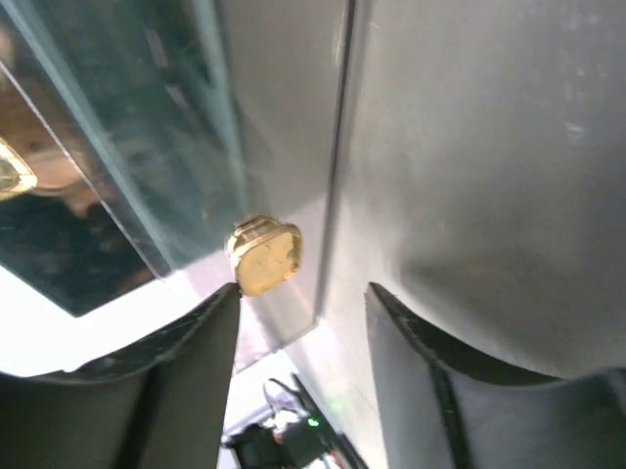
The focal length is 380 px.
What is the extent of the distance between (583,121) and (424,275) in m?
0.074

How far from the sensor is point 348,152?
13.2 centimetres

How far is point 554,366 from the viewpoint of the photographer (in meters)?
0.094

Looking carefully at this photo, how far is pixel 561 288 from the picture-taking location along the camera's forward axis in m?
0.081

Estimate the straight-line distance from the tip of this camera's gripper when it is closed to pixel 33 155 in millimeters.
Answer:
151

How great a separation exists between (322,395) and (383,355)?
0.409 metres

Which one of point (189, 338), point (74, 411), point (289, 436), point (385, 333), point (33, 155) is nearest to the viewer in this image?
point (74, 411)

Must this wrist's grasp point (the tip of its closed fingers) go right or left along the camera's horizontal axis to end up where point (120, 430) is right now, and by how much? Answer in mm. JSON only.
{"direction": "left", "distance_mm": 25}

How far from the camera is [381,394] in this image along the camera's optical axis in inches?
4.69

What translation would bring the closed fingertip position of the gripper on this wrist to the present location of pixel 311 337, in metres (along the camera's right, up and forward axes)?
(0.002, -0.076, 0.220)

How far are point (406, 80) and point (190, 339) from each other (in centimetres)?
7.9

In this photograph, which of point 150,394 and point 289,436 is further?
point 289,436

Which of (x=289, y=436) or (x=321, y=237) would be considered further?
(x=289, y=436)

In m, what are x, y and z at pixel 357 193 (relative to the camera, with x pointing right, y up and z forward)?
(0.016, 0.016, 0.141)

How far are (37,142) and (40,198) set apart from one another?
39 mm

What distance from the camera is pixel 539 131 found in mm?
68

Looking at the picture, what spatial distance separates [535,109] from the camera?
0.067m

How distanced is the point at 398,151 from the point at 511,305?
0.164 ft

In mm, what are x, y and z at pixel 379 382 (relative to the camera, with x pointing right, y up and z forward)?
(22, -47, 124)

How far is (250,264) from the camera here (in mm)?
144

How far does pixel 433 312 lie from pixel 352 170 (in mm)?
58

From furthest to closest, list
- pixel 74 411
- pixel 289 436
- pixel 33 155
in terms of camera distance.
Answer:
pixel 289 436 > pixel 33 155 > pixel 74 411

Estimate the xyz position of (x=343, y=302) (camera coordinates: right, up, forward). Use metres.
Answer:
(0.018, -0.037, 0.222)

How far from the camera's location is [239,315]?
0.141 meters

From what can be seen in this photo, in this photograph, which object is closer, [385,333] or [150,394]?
[150,394]

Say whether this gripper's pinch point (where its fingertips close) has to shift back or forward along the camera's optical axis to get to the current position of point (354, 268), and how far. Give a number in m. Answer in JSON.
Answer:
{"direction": "forward", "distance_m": 0.032}

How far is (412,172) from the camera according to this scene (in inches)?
4.19
